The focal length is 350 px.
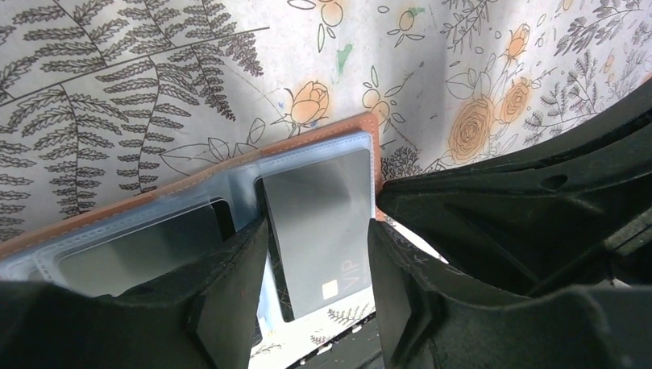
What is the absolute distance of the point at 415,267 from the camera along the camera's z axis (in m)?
0.091

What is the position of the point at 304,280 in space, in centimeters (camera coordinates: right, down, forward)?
(-1.1, 4.8, 17.3)

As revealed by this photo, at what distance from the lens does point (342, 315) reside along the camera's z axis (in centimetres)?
21.8

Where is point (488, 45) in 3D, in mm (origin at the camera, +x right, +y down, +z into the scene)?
(88, -76, 187)

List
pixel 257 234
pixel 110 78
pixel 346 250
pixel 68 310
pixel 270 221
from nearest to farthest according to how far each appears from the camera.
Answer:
pixel 68 310 → pixel 110 78 → pixel 257 234 → pixel 270 221 → pixel 346 250

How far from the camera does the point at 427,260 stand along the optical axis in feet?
0.316

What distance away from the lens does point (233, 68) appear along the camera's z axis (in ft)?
0.395

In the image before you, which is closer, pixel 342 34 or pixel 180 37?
pixel 180 37

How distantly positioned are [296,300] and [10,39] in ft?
0.481

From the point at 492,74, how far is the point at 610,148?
3.74 inches

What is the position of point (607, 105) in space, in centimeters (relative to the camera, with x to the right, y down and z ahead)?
(24.9, -6.9, 30.4)

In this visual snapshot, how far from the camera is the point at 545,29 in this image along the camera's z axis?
208 mm

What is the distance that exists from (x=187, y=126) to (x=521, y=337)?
11.4 cm

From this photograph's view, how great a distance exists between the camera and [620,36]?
0.264 metres

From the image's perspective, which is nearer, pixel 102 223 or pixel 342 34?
pixel 102 223

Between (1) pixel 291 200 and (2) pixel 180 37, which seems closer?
(2) pixel 180 37

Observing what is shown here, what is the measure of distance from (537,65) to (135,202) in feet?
0.787

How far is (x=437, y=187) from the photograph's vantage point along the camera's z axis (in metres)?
0.158

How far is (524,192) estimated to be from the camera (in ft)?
0.432

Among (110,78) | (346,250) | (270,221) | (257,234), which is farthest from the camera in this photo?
(346,250)

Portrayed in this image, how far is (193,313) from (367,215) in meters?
0.121

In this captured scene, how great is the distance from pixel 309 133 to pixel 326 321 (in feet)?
0.404

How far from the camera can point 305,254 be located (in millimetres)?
166
